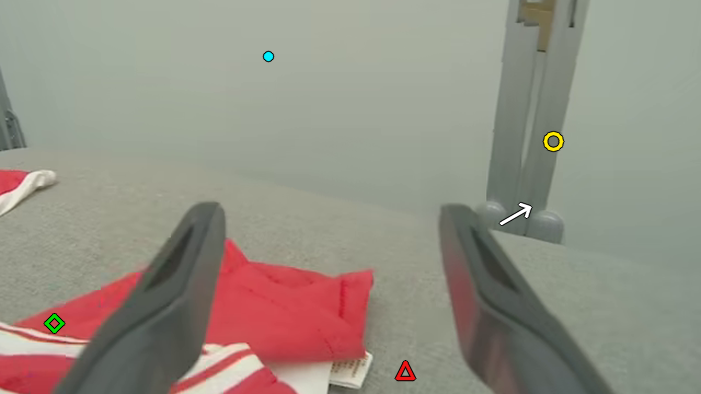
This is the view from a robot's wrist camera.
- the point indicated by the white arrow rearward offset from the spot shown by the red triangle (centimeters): 41.0
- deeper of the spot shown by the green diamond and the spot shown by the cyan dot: spot shown by the cyan dot
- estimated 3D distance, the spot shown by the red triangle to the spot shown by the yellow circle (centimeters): 44.7
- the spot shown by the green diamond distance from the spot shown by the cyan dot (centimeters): 56.5
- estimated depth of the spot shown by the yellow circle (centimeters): 64.8
